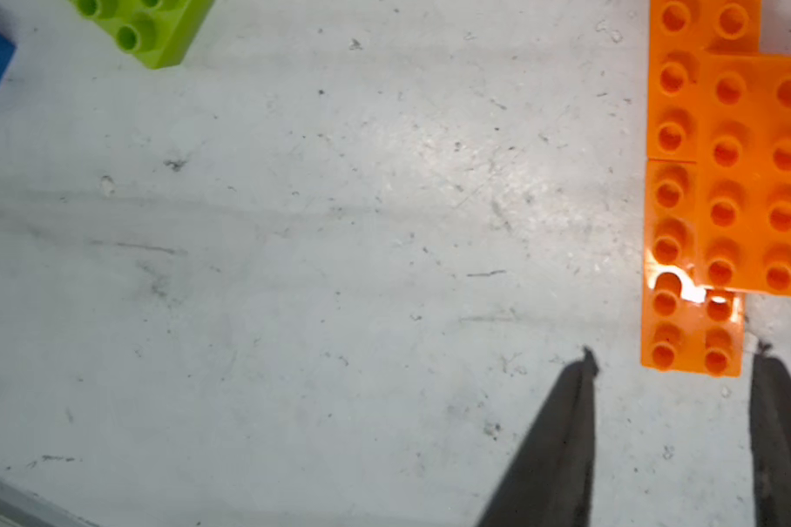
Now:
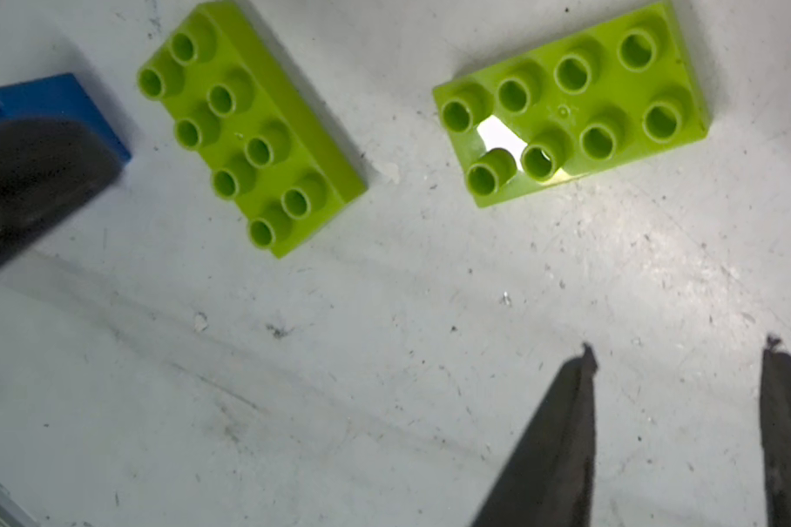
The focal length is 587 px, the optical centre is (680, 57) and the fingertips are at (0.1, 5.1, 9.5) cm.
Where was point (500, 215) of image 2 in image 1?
out of view
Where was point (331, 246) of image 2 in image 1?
[201, 58]
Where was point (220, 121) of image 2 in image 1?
out of view
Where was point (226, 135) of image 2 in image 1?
out of view
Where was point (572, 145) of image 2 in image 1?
out of view
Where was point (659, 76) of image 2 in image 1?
out of view
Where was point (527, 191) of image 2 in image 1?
out of view
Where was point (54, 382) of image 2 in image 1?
out of view
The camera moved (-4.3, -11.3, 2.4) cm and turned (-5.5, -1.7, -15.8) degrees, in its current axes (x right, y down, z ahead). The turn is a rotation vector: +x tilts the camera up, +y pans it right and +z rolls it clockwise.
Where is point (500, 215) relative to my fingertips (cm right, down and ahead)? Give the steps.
In image 1: out of view, so can't triangulate
Estimated depth ≈ 16.1 cm
Right of the camera ≈ -4.9 cm
Down from the camera ≈ 4.0 cm
Offset = (right, down, depth) - fingertips = (-4.9, 4.0, 16.1) - (0.1, 5.1, 9.5) = (-5.0, -1.1, 6.6) cm
If I closed now, would that point be between the fingertips? no
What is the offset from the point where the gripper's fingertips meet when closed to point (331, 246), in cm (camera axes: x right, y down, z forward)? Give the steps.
In image 1: (201, 58)
Lens distortion: small
Without the rotation = (201, 58) rotated by (5.5, 1.7, 15.8) degrees = (247, -125)
Disparity in y = -125 - 246 = -371 px
Pixels from centre = -125 - 57 = -182 px
Depth = (focal length · move down - pixels from centre · move ahead) / disparity = (587 · (-11.3) - (-182) · 2.4) / (-371) = (-6633.1 - (-436.8)) / (-371) = -6196.3 / (-371) = 16.7 cm
Right of the camera ≈ -9.9 cm
Down from the camera ≈ 5.0 cm
Offset = (right, down, depth) - fingertips = (-9.9, 5.0, 16.7) - (0.1, 5.1, 9.5) = (-10.0, -0.1, 7.2) cm
If I closed now, would that point be between the fingertips? no
